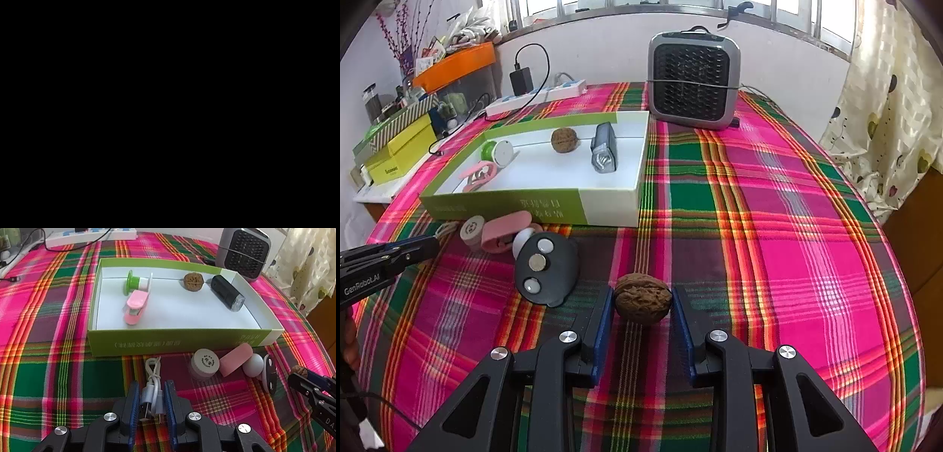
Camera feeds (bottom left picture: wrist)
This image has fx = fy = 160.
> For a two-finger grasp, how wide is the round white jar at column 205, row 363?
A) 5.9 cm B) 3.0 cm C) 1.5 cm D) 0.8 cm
B) 3.0 cm
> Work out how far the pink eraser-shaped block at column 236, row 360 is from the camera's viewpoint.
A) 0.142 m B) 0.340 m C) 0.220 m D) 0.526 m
A) 0.142 m
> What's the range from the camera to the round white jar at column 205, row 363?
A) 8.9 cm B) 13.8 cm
B) 13.8 cm
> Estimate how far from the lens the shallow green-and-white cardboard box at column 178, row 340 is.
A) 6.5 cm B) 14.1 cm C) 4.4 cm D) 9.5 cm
B) 14.1 cm
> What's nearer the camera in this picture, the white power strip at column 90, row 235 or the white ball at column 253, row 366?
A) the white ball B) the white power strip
A) the white ball
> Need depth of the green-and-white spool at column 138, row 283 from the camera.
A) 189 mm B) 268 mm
A) 189 mm
